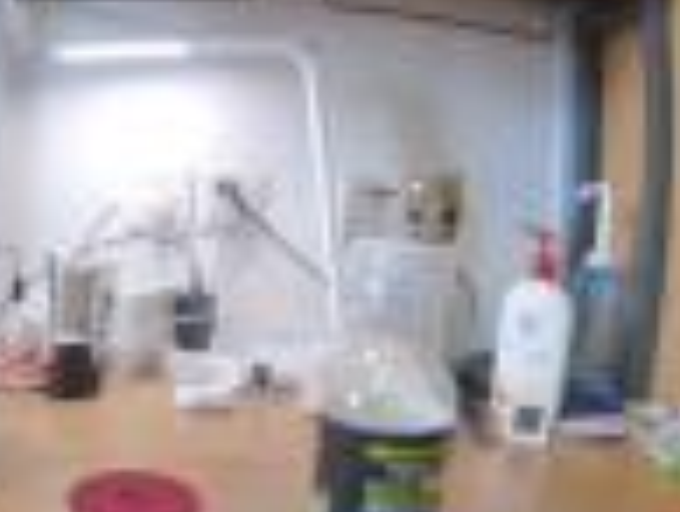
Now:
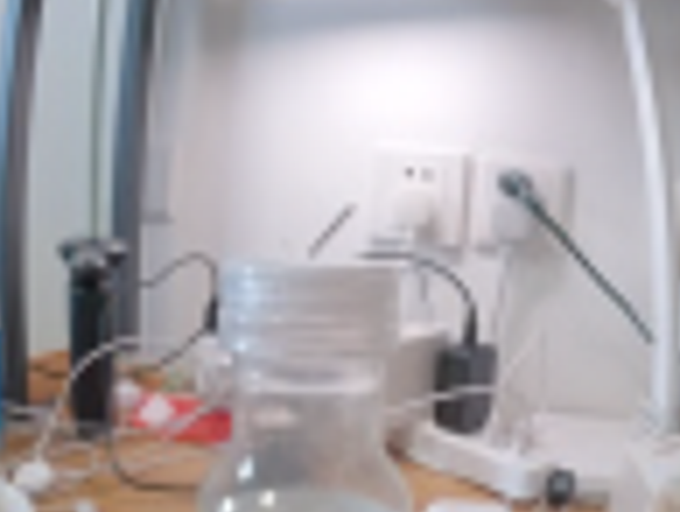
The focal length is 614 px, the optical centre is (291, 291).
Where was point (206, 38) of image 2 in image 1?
[10, 82]
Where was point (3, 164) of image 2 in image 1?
out of view
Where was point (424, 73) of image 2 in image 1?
[164, 112]
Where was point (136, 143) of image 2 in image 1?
out of view
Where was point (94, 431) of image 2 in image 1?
out of view
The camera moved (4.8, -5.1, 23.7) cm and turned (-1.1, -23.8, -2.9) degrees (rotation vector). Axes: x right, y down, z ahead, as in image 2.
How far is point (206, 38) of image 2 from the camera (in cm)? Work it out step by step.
Match in image 1: (10, 82)
Lens distortion: too large to triangulate
Depth ≈ 60.0 cm
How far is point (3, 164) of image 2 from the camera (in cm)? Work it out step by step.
Match in image 1: out of view, so can't triangulate
Depth ≈ 43.8 cm
